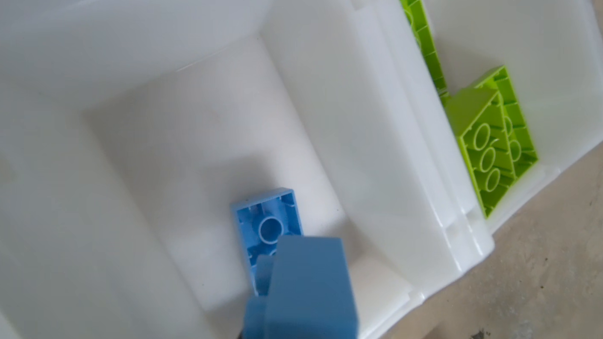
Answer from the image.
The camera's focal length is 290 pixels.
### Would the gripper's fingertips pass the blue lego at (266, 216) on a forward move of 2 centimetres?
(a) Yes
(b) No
(b)

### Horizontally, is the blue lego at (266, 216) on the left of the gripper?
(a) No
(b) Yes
(b)

